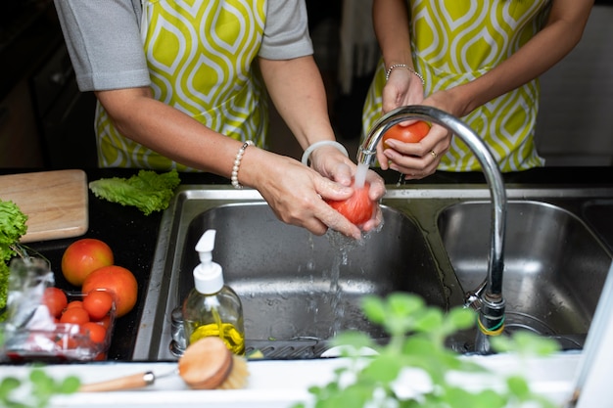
Operator: Camera distance of the green leafy lettuce at (139, 190) (m)? Format: JSON
Robot: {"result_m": 1.60}
Operator: Work out how far the bottle cap at (208, 266) is from the soap dispenser bottle at (212, 302). (Unit: m) Format: JSON
Robot: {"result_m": 0.09}
Operator: Distance of the soap dispenser bottle at (212, 302) from the lens (m)? Format: JSON
Robot: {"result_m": 1.22}
Operator: Find the depth of the pearl bracelet at (239, 164). (Unit: m) Format: JSON
Robot: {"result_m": 1.42}
Operator: i need the depth for the bottle cap at (208, 266)
(Unit: m) Format: JSON
Robot: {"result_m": 1.14}
Operator: What distance is there between the pearl bracelet at (239, 164) and the green leafy lettuce at (139, 190) (m)? Format: JSON
Robot: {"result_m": 0.26}
